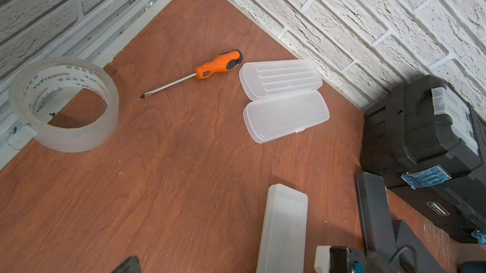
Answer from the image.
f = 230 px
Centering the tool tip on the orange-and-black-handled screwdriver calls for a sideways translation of 4.7 cm to the left.
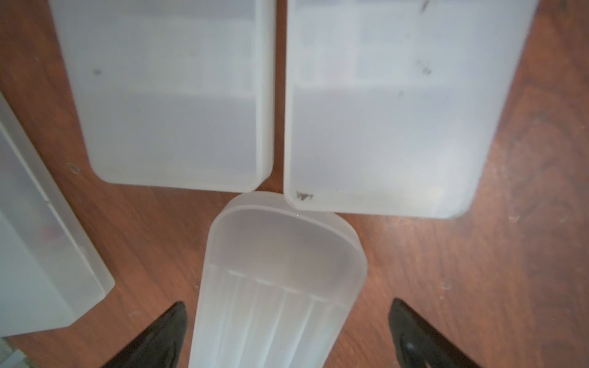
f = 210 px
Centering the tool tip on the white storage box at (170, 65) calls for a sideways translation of 4.0 cm to the left.
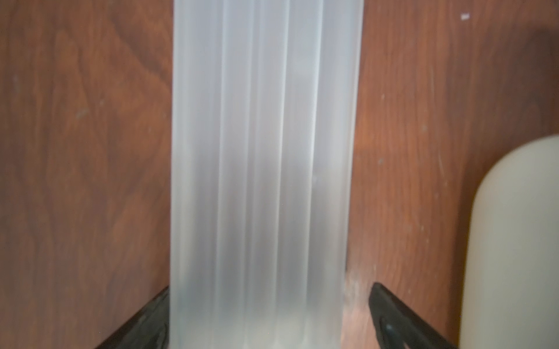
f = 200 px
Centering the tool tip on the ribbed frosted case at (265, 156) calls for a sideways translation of 0.5 cm to the left.
